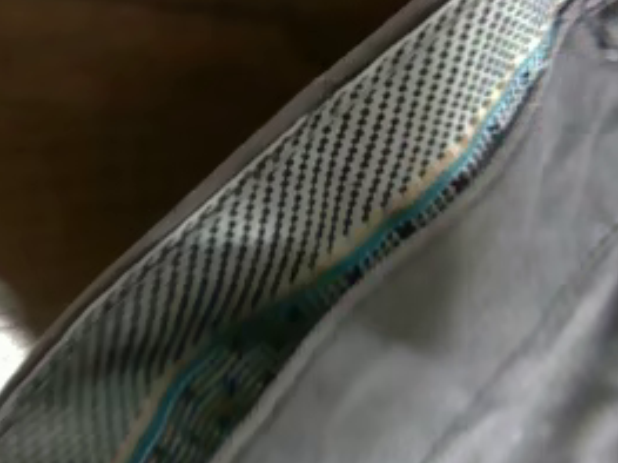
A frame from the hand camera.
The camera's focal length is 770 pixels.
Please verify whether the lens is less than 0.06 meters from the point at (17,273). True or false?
false
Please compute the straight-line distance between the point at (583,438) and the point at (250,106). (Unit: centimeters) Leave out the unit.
10.1
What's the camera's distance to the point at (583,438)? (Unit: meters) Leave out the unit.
0.172
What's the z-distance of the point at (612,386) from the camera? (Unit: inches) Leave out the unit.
6.8
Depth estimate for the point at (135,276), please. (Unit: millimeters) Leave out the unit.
108
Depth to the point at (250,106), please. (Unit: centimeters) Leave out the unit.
13.7
